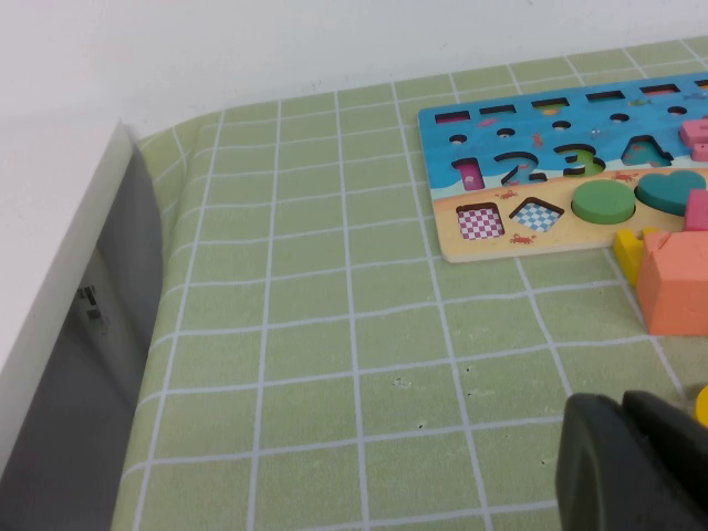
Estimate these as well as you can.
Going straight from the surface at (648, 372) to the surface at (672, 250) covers 5.7 cm.
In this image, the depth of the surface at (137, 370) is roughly 66.2 cm.
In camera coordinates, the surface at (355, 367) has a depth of 32.9 cm.
